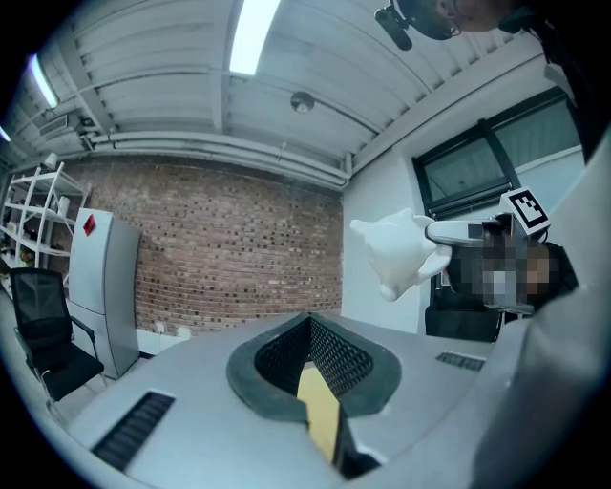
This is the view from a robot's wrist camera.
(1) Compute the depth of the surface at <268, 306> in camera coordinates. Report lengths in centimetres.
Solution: 153.7
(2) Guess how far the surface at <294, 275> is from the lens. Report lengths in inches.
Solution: 67.8
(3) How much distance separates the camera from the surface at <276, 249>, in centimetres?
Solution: 167.8
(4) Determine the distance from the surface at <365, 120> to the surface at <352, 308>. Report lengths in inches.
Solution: 89.4
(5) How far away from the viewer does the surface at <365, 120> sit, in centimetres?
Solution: 125.7
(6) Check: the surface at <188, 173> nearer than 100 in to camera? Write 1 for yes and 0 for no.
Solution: 1
